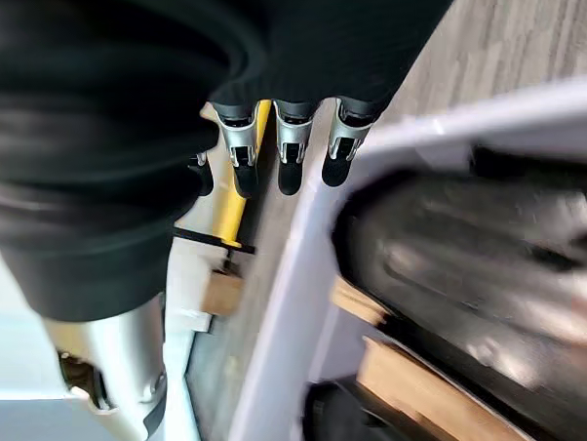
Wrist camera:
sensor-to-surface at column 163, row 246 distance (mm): 70
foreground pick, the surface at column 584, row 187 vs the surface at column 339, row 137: surface at column 339, row 137
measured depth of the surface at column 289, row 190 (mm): 185
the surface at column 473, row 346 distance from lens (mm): 207
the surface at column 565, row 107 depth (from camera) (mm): 209
